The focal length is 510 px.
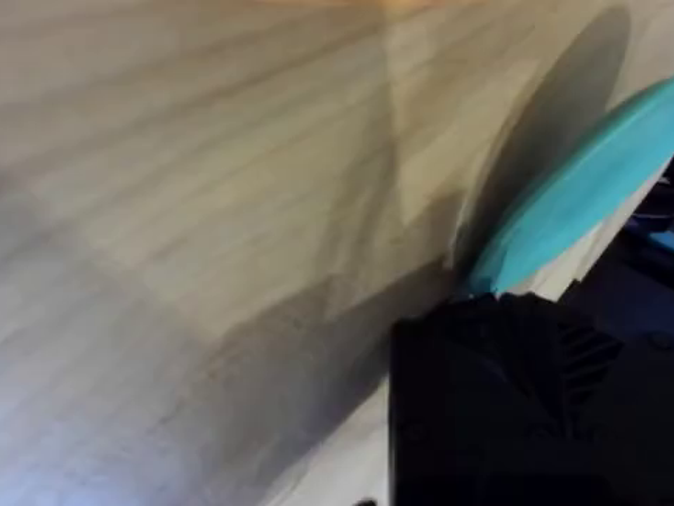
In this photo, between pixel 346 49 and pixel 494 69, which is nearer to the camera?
pixel 346 49

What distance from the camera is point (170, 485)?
0.320 ft

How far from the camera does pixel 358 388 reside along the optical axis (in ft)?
0.53

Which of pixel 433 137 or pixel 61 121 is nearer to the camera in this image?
pixel 61 121

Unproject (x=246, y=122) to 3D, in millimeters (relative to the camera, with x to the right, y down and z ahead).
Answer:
(-11, -16, 64)

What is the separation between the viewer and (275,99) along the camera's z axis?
2.57 inches

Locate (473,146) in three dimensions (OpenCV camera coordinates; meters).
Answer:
(0.035, -0.027, 0.127)

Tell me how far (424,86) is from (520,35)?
3.8 cm

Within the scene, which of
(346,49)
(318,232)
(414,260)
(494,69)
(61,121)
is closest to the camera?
(61,121)

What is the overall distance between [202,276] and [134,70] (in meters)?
0.03

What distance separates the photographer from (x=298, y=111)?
0.07 meters

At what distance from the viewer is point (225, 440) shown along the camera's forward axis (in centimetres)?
10.6

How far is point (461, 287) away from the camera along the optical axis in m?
0.18

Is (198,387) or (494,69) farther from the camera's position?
(494,69)

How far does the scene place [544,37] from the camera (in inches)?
4.96

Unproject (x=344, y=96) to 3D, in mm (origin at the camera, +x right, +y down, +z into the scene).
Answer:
(1, -23, 76)

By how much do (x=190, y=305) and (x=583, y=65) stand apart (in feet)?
0.51

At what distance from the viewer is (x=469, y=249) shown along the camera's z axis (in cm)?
16.1

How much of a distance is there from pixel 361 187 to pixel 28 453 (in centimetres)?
6.3

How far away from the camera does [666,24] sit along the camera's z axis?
9.71 inches

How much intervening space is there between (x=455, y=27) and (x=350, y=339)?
7.7 centimetres

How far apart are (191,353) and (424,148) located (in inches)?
2.40

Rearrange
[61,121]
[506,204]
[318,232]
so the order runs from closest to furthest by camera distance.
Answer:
[61,121] < [318,232] < [506,204]
